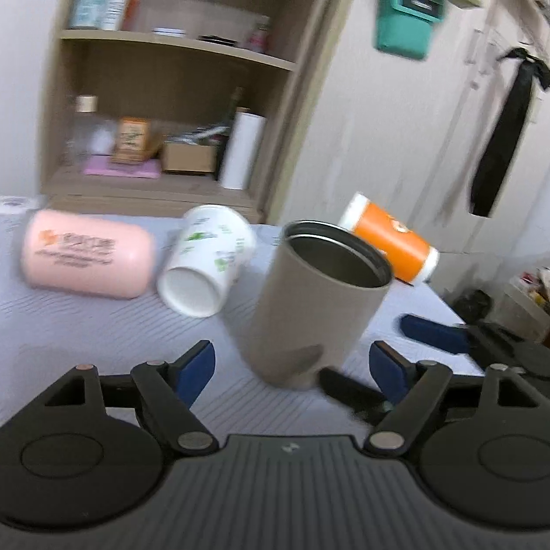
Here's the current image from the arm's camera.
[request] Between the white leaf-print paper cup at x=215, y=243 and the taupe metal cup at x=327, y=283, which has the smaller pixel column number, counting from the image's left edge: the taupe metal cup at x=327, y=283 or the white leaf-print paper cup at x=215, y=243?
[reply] the white leaf-print paper cup
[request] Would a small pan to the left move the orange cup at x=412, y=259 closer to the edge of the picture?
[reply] yes
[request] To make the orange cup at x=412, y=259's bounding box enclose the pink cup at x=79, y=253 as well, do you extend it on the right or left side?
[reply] left
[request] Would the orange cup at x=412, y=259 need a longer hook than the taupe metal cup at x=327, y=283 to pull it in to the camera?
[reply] yes
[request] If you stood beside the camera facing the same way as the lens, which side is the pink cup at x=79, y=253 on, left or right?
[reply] left
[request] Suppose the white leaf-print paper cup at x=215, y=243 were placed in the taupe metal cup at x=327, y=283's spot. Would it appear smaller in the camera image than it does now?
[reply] no
